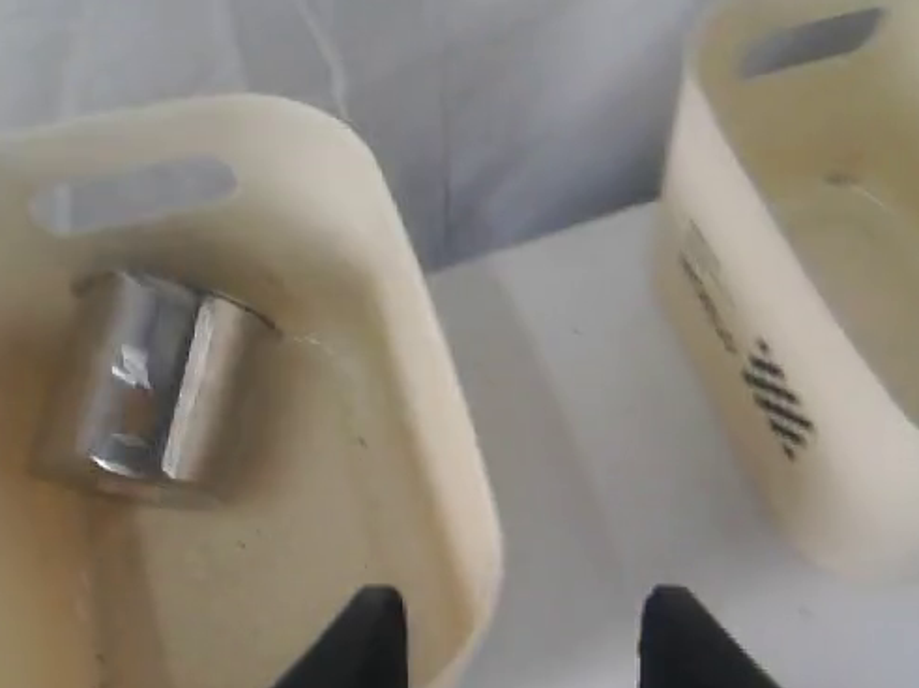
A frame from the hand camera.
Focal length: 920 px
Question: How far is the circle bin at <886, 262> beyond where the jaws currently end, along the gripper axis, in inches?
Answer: ~15.3 inches

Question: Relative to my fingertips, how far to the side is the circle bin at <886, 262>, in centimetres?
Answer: 19.8 centimetres to the right

